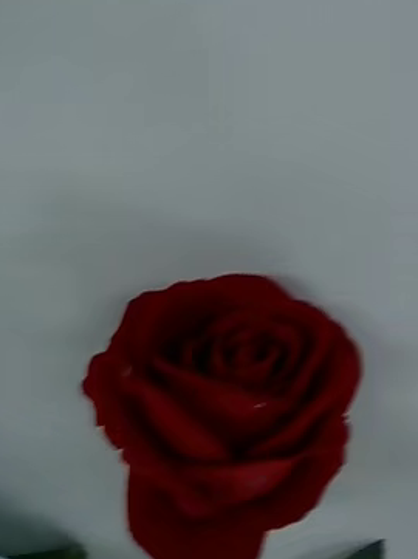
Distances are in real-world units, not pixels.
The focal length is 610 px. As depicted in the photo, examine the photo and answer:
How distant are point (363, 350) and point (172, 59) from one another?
11.7cm

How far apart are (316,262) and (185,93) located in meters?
0.07

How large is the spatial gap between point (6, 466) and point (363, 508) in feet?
0.49

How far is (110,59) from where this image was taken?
0.19 m

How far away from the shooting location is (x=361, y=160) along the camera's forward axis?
7.54 inches

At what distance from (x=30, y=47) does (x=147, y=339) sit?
10.0 centimetres

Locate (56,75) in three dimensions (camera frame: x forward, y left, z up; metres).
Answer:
(0.196, 0.047, 0.064)

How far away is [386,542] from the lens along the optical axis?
0.25 meters

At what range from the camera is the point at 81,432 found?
24.7 cm

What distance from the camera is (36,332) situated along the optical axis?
232 millimetres

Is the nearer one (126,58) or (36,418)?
(126,58)

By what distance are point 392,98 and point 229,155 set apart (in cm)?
5.3

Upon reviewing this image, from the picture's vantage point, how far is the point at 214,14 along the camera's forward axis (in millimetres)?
183

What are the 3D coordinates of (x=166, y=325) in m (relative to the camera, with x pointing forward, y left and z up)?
(0.213, 0.014, -0.016)

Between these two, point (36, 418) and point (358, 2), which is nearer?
point (358, 2)

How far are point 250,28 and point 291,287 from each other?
0.08 m

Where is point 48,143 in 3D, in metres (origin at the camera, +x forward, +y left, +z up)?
(0.205, 0.052, 0.044)

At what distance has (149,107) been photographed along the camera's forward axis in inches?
7.71

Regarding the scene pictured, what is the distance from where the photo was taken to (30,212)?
215 millimetres

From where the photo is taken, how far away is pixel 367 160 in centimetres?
19.1

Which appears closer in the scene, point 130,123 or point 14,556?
point 130,123
